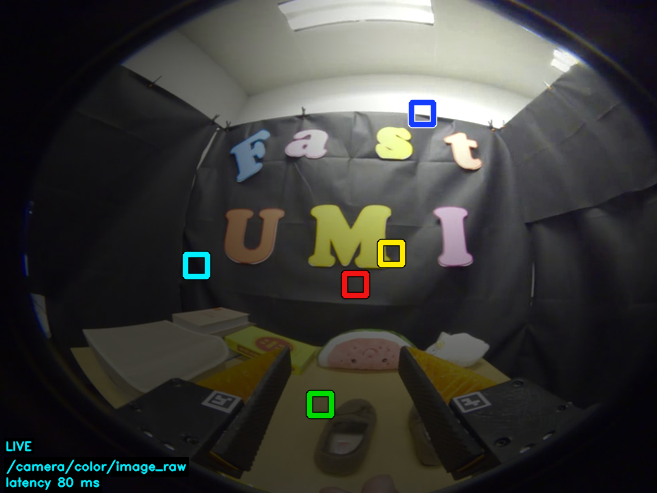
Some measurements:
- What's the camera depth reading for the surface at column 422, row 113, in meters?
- 1.020 meters
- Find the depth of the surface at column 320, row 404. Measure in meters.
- 0.362 meters
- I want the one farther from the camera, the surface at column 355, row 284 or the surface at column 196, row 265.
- the surface at column 196, row 265
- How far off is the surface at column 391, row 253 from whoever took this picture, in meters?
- 0.898 meters
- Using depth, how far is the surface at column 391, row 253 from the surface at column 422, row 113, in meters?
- 1.032 meters
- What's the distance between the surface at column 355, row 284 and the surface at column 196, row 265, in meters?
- 0.872 meters
